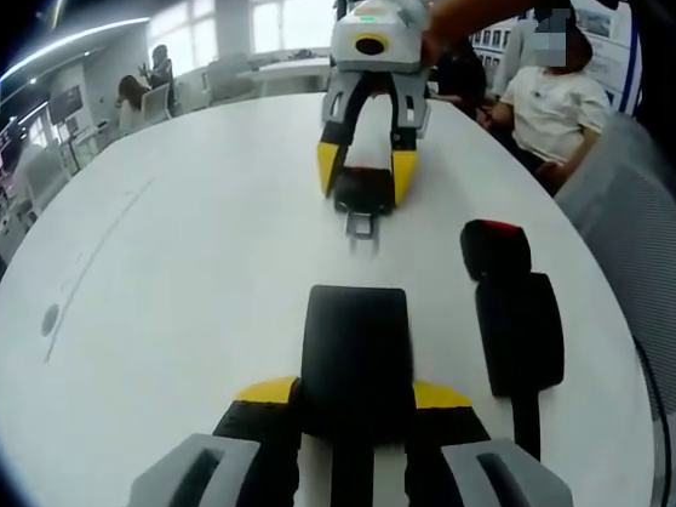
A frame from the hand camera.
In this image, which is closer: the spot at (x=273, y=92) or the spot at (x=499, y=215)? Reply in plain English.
Pretty sure it's the spot at (x=499, y=215).
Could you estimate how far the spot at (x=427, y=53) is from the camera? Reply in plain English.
Maybe 190 millimeters.
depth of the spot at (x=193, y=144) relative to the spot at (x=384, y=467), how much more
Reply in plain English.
299 millimeters more distance.
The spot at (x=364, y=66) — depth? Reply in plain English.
191 millimeters from the camera.
